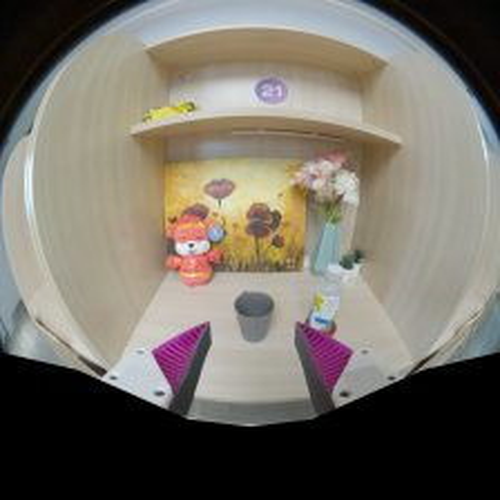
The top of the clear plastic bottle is 186 millimeters above the table.
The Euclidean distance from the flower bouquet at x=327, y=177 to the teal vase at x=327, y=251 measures 250 millimeters.
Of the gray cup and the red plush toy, the gray cup is less tall.
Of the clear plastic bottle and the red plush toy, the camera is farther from the red plush toy.
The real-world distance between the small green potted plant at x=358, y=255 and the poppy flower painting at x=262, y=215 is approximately 381 millimeters.
